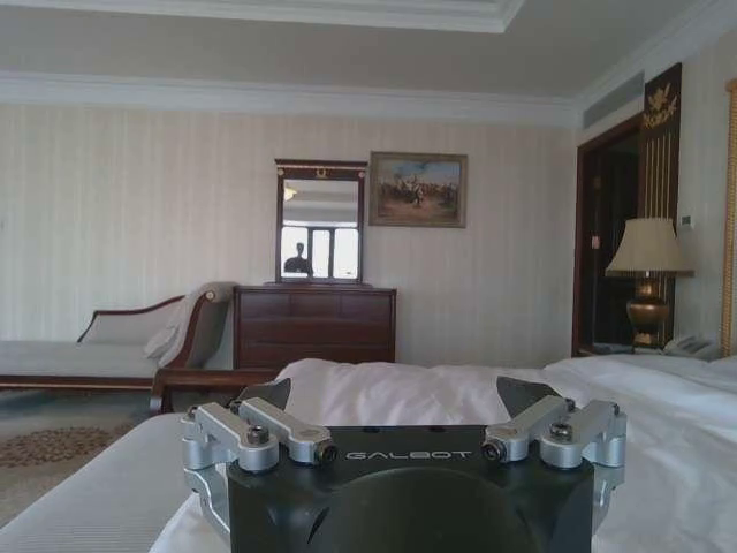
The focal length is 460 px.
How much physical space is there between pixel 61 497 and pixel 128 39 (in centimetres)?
299.4

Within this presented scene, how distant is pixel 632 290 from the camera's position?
362.8 centimetres

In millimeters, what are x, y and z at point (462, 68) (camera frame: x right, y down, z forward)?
(668, -1560, 3294)

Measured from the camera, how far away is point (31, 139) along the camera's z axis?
11.750 feet

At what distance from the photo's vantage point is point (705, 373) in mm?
1392

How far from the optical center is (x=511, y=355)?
385.6cm

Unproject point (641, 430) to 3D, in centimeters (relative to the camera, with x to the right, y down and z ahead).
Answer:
(61.8, 33.6, 102.7)

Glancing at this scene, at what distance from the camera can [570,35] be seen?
2820 mm

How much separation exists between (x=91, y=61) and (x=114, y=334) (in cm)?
202.0

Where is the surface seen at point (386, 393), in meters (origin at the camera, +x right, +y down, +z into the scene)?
(0.045, 0.315, 1.297)

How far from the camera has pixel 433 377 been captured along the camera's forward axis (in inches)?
60.85

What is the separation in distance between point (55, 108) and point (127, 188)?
2.734 feet

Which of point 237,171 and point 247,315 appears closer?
point 247,315

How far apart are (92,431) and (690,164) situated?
380.6cm

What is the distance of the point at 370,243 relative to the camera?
12.371 feet

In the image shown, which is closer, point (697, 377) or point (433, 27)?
point (697, 377)

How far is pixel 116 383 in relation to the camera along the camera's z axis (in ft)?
9.56

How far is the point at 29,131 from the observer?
3.58 m

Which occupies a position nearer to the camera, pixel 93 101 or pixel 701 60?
pixel 701 60

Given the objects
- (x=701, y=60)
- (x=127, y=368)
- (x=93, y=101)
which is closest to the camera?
(x=701, y=60)

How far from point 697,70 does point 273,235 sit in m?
2.99

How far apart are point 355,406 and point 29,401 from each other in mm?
3212

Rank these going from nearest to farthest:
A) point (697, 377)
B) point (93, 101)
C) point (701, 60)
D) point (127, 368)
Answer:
point (697, 377) → point (701, 60) → point (127, 368) → point (93, 101)
